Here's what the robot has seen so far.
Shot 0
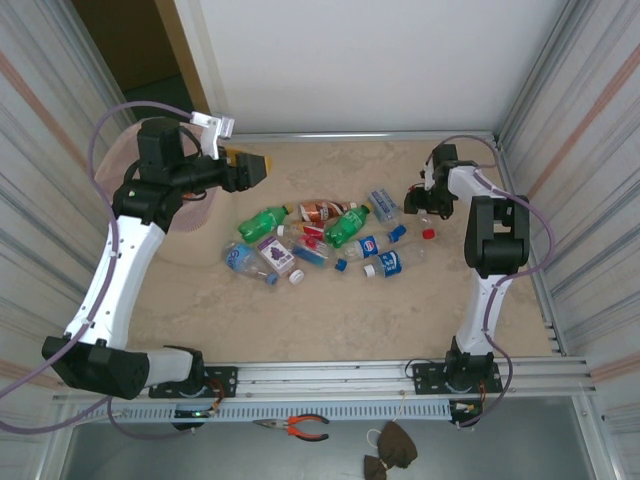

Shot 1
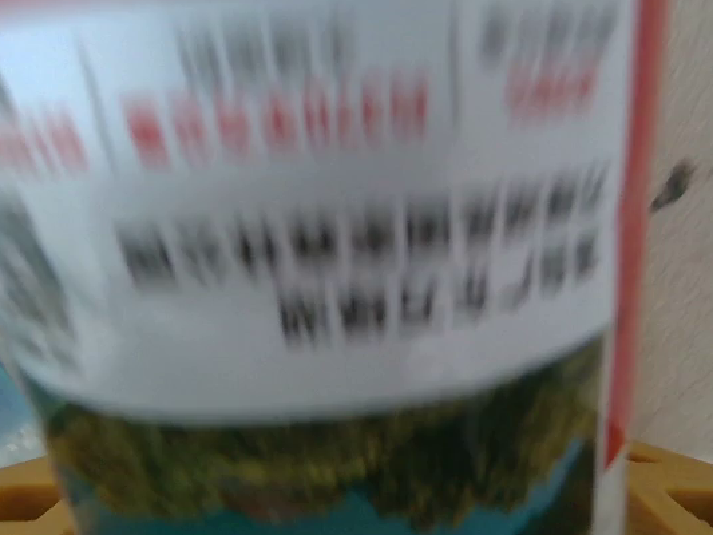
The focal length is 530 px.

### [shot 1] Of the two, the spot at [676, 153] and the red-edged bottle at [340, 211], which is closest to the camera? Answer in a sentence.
The closer one is the red-edged bottle at [340, 211].

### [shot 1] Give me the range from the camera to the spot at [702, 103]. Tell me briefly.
About 8.2 cm.

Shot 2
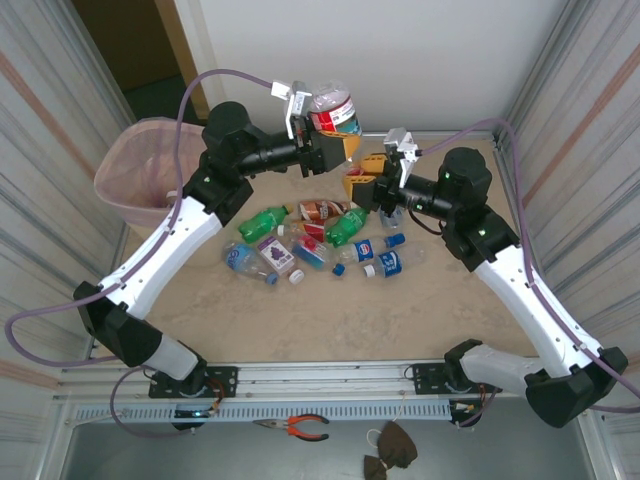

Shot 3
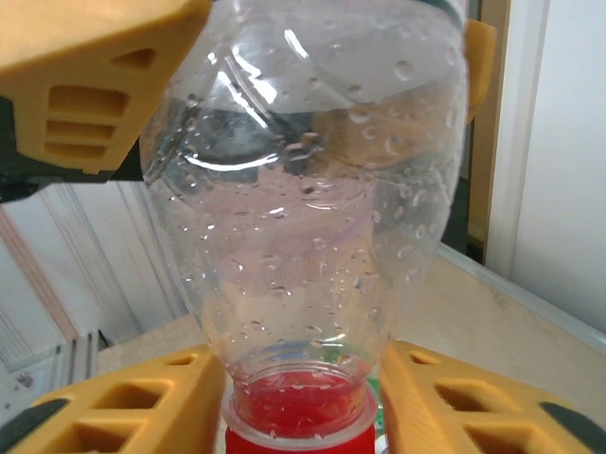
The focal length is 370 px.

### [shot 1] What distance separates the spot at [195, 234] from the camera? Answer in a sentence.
Its depth is about 4.4 cm.

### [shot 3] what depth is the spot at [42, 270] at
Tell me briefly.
Roughly 68.3 cm from the viewpoint.

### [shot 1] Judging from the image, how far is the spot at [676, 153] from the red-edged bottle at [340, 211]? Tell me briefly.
Estimated: 6.8 cm.

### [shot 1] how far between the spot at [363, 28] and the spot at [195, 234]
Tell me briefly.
Estimated: 2.2 cm.

